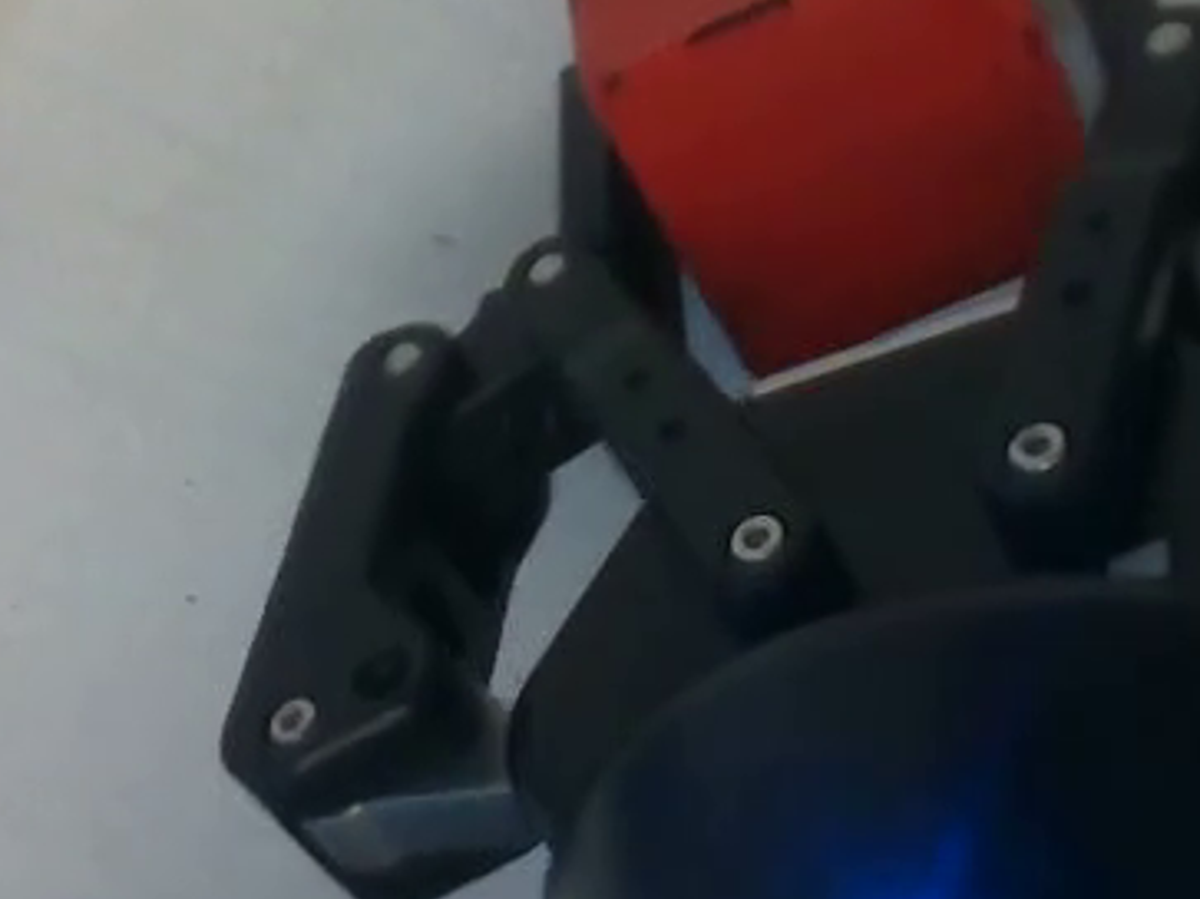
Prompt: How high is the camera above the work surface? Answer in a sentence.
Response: It's 245 millimetres up.

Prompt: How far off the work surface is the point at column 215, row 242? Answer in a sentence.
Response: It's 0 millimetres up.

